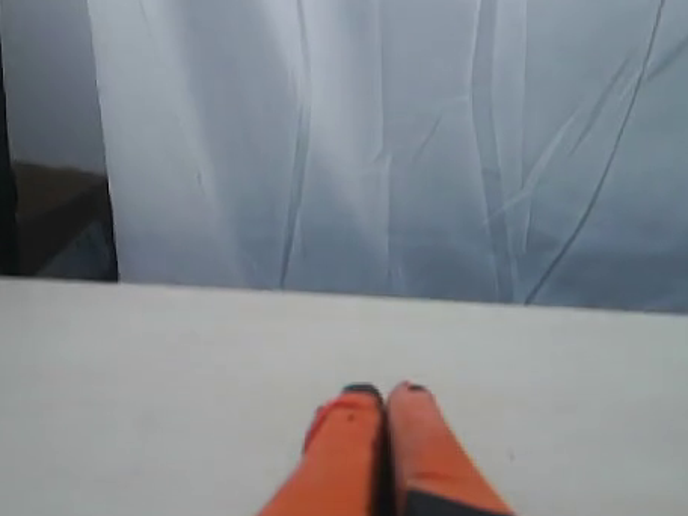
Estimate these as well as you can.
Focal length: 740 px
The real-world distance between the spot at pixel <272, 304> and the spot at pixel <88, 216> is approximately 41.3 centimetres.
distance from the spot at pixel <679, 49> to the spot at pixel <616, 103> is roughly 7.7 centimetres
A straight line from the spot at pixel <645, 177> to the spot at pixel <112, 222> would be 59.4 centimetres long.
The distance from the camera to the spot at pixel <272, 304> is 71.0 centimetres.
